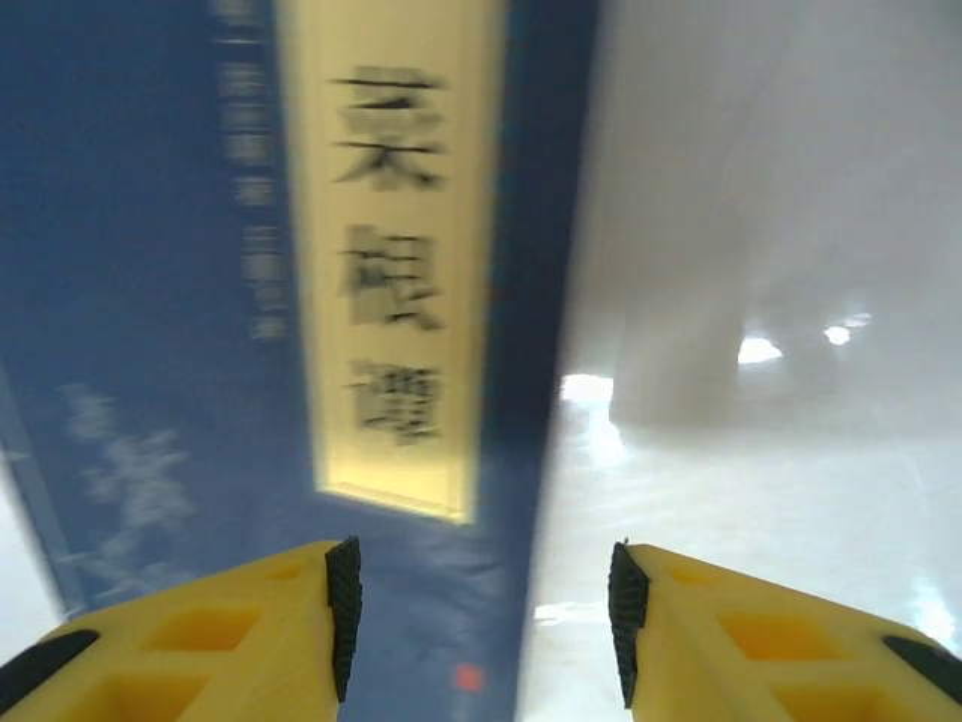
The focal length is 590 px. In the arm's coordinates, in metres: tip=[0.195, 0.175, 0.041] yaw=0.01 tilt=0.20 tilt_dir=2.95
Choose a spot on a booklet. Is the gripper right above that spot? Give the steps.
Booklet: pixel (181, 273)
Spot straight below the gripper: (510, 483)
Gap right in the picture ≈ -0.062 m
Gap up in the picture ≈ 0.040 m
Picture right, in the arm's axes = (cos(yaw), sin(yaw)) = (cos(0.01), sin(0.01)) = (1.000, 0.010)
Picture up, in the arm's axes = (-sin(yaw), cos(yaw)) = (-0.010, 1.000)
Move = gap right × picture right + gap up × picture up = -0.062 × (1.000, 0.010) + 0.040 × (-0.010, 1.000) = (-0.062, 0.039) m
New position = tip + move = (0.195, 0.175) + (-0.062, 0.039) = (0.133, 0.214) m
Distance to move = √((-0.062)² + 0.039²) = 0.073 m
Lined up (within 0.02 m)? 0.073 ≥ 0.02, so no
